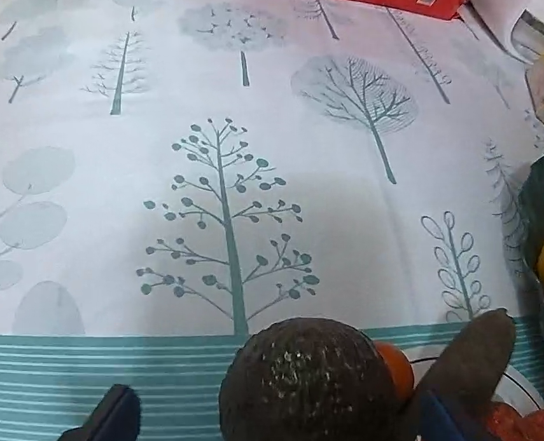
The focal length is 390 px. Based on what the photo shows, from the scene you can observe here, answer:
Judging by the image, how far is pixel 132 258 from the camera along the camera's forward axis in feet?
0.556

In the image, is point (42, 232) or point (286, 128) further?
point (286, 128)

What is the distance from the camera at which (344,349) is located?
110mm

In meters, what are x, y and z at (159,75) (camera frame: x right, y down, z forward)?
(-0.072, -0.097, 0.237)

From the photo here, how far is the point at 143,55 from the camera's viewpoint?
0.246m

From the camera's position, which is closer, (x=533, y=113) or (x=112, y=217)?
(x=112, y=217)

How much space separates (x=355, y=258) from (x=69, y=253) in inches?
5.48

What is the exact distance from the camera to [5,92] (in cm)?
21.0

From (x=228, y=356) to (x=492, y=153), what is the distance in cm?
25.2

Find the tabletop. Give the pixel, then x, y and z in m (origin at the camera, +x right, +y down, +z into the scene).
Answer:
(214, 110), at (-0.034, -0.067, 0.228)

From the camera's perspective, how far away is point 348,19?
331mm

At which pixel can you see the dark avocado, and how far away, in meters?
(309, 415), 0.098 meters

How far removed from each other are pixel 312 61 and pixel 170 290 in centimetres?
20.1

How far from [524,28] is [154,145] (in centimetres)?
45.3

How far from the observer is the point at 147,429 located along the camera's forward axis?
0.434ft

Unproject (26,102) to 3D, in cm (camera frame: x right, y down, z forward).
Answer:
(-15.5, -8.2, 20.8)

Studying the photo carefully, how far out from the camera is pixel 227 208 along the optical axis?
0.193 metres

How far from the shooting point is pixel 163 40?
260 millimetres
